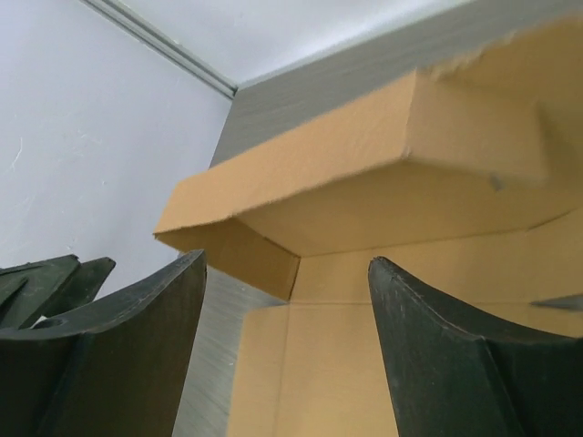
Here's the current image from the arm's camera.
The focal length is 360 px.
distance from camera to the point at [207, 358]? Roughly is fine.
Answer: About 52 cm.
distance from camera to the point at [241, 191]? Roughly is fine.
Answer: About 25 cm.
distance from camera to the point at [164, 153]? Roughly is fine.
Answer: About 73 cm.
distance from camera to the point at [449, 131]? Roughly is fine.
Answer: About 17 cm.
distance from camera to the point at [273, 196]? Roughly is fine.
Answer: About 22 cm.
